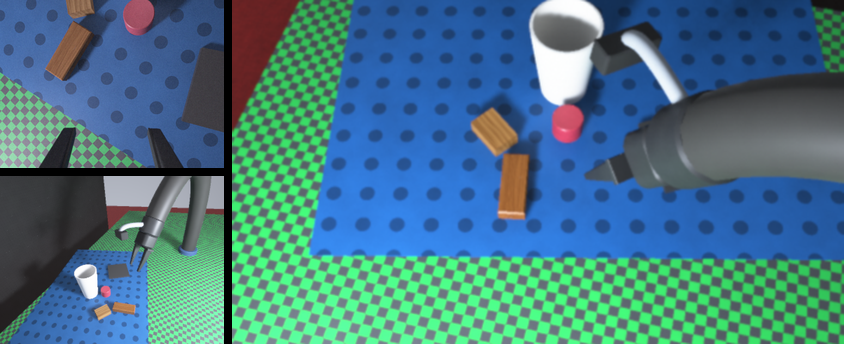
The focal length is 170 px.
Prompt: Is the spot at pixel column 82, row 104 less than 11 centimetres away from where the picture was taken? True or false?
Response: false

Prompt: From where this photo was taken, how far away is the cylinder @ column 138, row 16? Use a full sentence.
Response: From where the picture was taken, the cylinder @ column 138, row 16 is about 18.9 centimetres away.

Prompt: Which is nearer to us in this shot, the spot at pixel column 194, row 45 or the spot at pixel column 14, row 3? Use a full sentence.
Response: Weighing the spot at pixel column 194, row 45 against the spot at pixel column 14, row 3 for camera distance, the nearer is the spot at pixel column 194, row 45.

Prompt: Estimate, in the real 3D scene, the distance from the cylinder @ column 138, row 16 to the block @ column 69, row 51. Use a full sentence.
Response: A straight line from the cylinder @ column 138, row 16 to the block @ column 69, row 51 would be 9.5 centimetres long.

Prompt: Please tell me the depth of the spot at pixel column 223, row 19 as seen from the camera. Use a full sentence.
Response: The distance from the camera to the spot at pixel column 223, row 19 is 20.0 centimetres.

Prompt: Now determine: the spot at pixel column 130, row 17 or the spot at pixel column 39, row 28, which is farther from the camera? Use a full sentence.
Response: Checking the spot at pixel column 130, row 17 against the spot at pixel column 39, row 28, the farther from the camera turns out to be the spot at pixel column 39, row 28.

